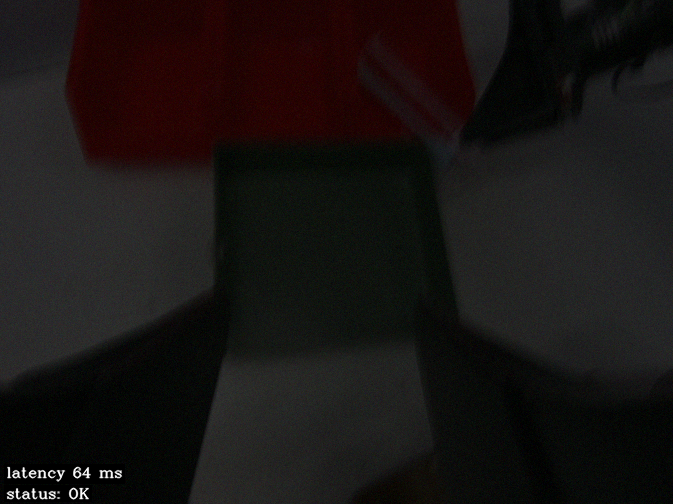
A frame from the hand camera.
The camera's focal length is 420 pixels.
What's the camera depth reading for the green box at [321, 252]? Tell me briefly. The green box at [321, 252] sits about 16 inches away.
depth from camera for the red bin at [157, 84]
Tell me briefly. About 17 inches from the camera.
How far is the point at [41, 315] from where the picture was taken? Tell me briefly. The camera is 14 inches from the point at [41, 315].
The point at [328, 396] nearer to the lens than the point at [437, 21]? Yes.
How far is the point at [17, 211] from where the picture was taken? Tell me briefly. It's roughly 15 inches from the lens.
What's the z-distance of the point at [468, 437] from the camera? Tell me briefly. It's roughly 3 inches from the lens.
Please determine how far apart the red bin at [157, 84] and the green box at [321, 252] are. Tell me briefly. Roughly 10 inches in a straight line.
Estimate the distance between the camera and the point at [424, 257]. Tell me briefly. The depth is 16 inches.
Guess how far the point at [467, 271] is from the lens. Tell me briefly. I'd say 16 inches.
